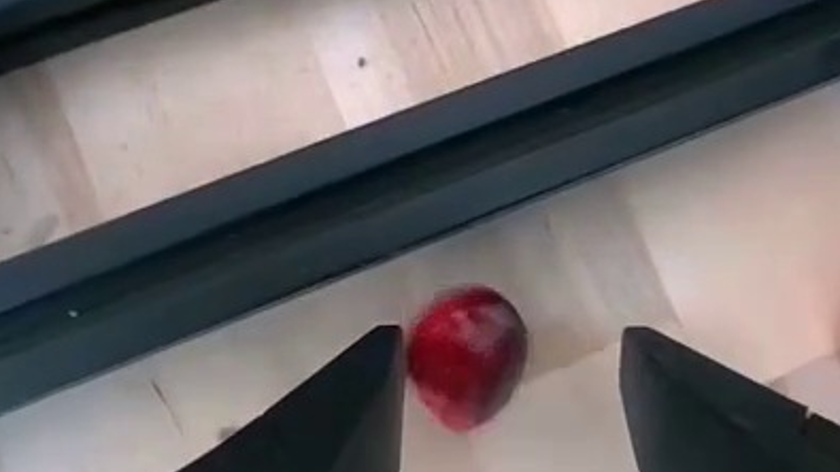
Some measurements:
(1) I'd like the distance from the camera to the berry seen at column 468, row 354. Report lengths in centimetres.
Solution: 11.1 centimetres
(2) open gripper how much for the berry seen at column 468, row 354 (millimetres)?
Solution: 22 millimetres
